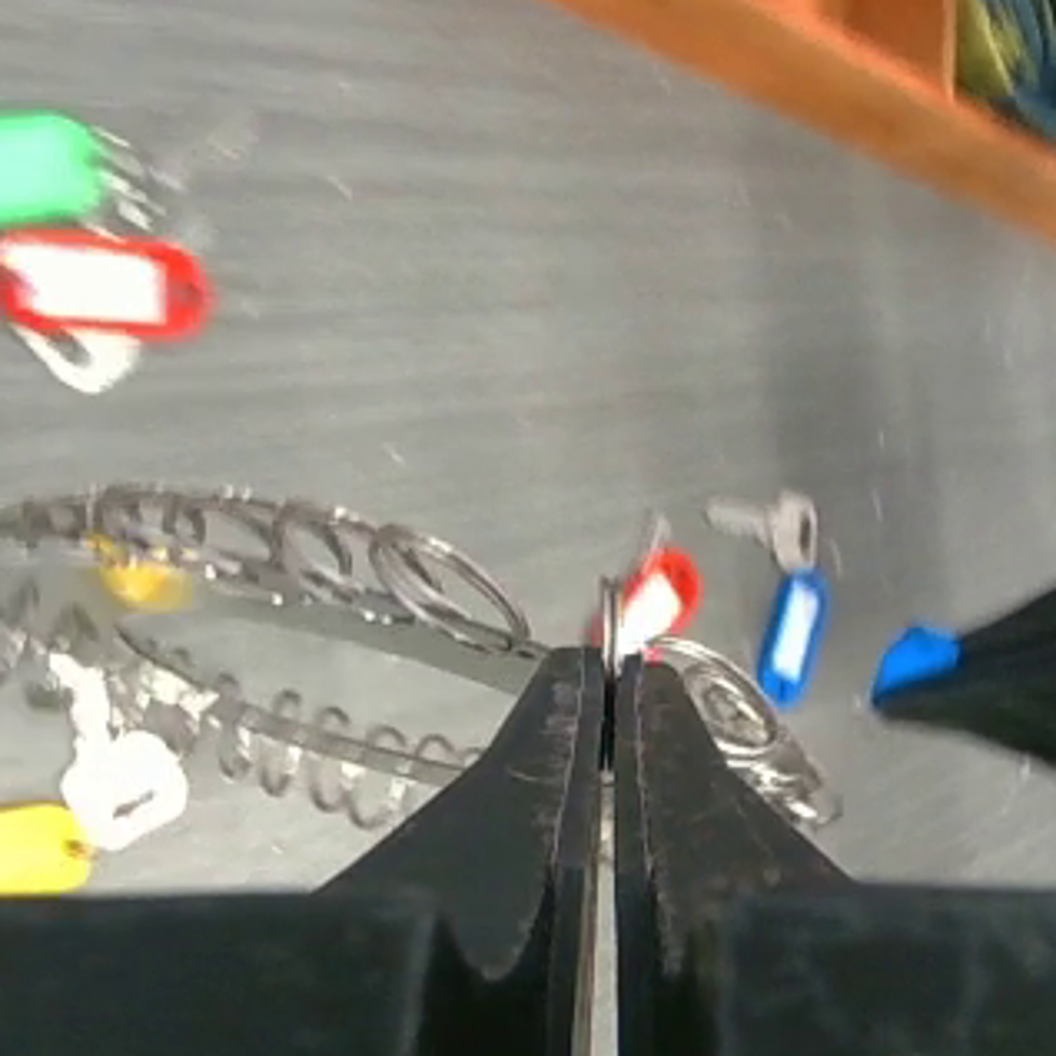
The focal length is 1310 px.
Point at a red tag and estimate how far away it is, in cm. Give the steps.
Location: (61, 280)
Edge pixels: (93, 329), (102, 233)
Apparent span = √((102 − 93)² + (329 − 233)²) = 96 px
Actual span ≈ 2.2 cm
Distance = focal length × actual span ÷ apparent span = 1310 × 2.2 ÷ 96 = 30.0 cm
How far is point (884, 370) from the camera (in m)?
0.486
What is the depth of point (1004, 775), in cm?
53.3
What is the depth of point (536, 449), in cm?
37.7
